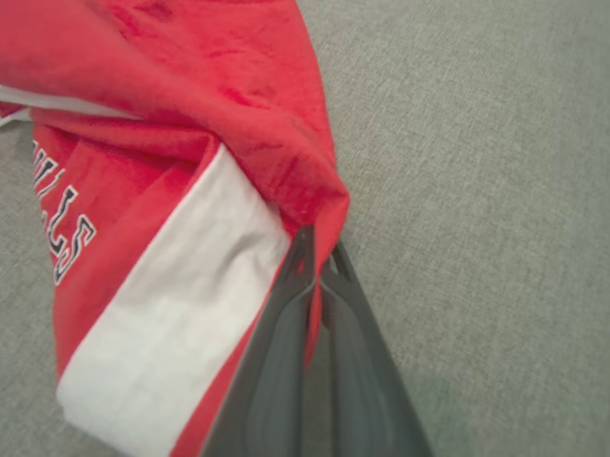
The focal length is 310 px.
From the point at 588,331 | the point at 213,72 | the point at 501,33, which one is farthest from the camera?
the point at 501,33

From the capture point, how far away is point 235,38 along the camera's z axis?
14.8 cm

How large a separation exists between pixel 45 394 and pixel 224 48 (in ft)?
0.510

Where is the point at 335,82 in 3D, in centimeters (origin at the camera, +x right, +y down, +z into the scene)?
(1.5, -7.4, 15.4)

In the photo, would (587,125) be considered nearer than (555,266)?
No

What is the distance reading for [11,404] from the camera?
10.0cm

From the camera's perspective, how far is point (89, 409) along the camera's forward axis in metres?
0.081

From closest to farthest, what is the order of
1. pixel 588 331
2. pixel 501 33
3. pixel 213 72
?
pixel 588 331 → pixel 213 72 → pixel 501 33

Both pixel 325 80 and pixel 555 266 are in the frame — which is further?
pixel 325 80

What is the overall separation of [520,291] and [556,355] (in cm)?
2.3

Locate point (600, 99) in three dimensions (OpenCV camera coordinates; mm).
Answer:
(153, -67, 152)

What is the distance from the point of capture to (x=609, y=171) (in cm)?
13.5

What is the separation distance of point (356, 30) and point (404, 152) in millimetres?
91

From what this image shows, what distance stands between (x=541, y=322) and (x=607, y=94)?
5.40 inches

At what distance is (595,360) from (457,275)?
0.054 m

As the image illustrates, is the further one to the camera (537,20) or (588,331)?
(537,20)

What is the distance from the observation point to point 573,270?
0.381 feet

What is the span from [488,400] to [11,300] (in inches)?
6.89

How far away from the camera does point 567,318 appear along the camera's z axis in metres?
0.109

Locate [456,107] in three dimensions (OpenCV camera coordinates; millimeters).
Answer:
(72, -58, 145)

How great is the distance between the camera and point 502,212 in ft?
0.405

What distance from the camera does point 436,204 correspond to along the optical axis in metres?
0.124

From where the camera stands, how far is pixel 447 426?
0.311ft
